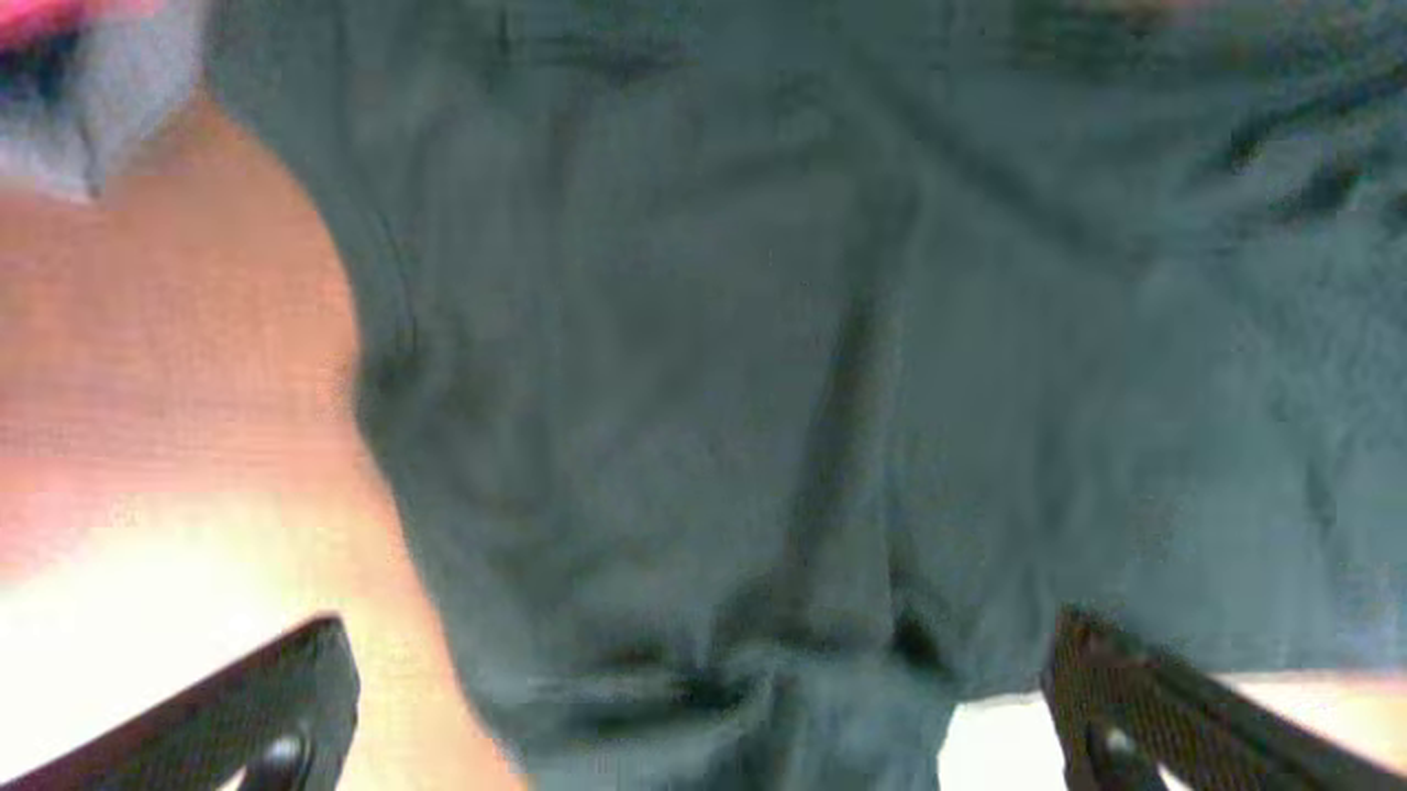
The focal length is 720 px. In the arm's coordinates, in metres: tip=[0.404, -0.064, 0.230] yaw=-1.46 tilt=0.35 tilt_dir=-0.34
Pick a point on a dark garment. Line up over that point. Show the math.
Dark garment: at (882, 297)
Where the gripper would land: (621, 397)
Error right in the picture ≈ 0.125 m
Error up in the picture ≈ 0.047 m
Picture right, in the arm's axes = (cos(yaw), sin(yaw)) = (cos(-1.46), sin(-1.46)) = (0.111, -0.994)
Picture up, in the arm's axes = (-sin(yaw), cos(yaw)) = (0.994, 0.111)
Move = error right · picture right + error up · picture up = 0.125 · (0.111, -0.994) + 0.047 · (0.994, 0.111) = (0.061, -0.119) m
Goal = tip + move = (0.404, -0.064) + (0.061, -0.119) = (0.465, -0.183) m
Length of the move = √(0.061² + (-0.119)²) = 0.134 m
Already lined up (within 0.02 m)? 0.134 ≥ 0.02, so no
